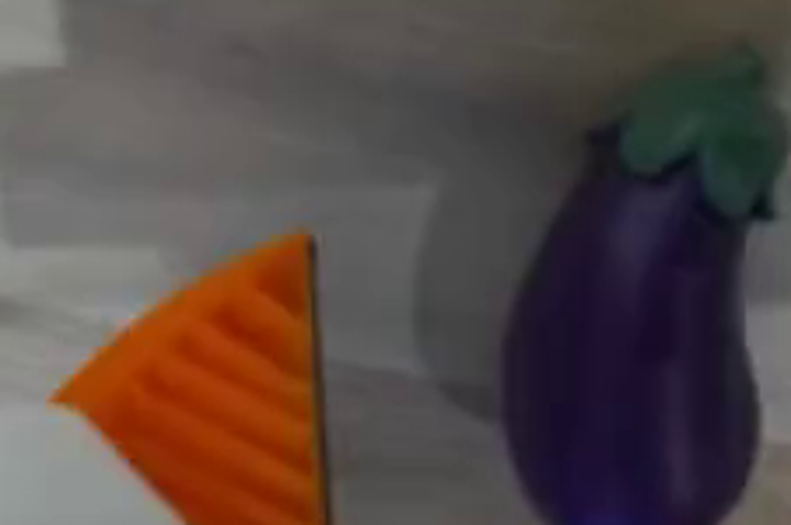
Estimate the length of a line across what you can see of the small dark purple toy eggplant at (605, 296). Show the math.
True size ≈ 3.5 cm
Opposite edges: (518, 288), (741, 310)
Apparent size = √((741 − 518)² + (310 − 288)²) = 224 px
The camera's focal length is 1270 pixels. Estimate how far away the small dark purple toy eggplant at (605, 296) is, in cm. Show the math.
Distance from the camera = focal length × true size ÷ apparent size = 1270 × 3.5 ÷ 224 = 19.8 cm
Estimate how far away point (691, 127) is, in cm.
19.0
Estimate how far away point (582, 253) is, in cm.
19.9
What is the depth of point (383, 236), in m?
0.23
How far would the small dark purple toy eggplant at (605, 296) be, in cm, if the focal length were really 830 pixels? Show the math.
Distance from the camera = focal length × true size ÷ apparent size = 830 × 3.5 ÷ 224 = 13.0 cm
